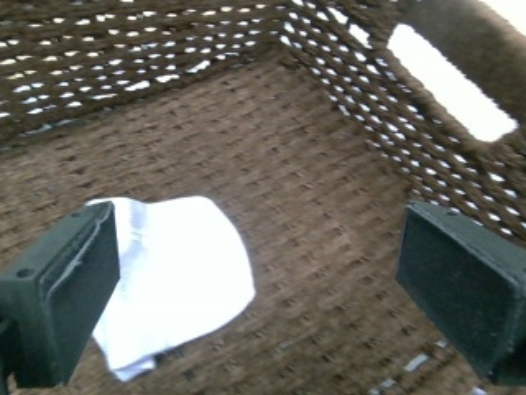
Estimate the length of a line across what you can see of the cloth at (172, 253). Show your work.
Physical size: about 8.4 cm
Endpoints: (171, 199), (175, 346)
Size in pixels = sqrt((175 - 171)^2 + (346 - 199)^2) = 147 px
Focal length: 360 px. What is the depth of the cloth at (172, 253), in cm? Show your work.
Distance = focal length * physical size / size in pixels = 360 * 8.4 / 147 = 20.6 cm
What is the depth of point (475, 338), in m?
0.071
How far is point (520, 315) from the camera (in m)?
0.062
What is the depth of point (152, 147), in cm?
24.3
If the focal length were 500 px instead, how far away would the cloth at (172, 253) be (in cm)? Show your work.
Distance = focal length * physical size / size in pixels = 500 * 8.4 / 147 = 28.6 cm
